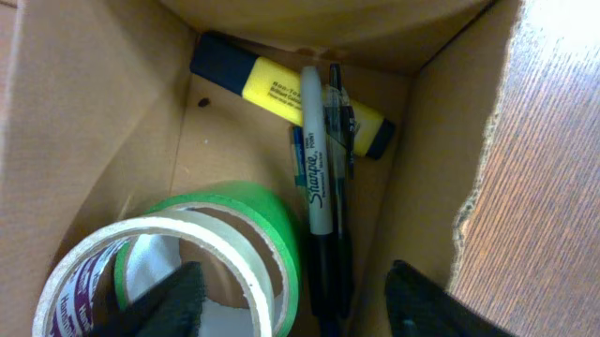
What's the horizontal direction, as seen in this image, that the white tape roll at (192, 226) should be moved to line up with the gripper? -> right
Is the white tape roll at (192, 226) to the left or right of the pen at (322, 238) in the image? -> left
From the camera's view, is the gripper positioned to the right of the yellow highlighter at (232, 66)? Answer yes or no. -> yes
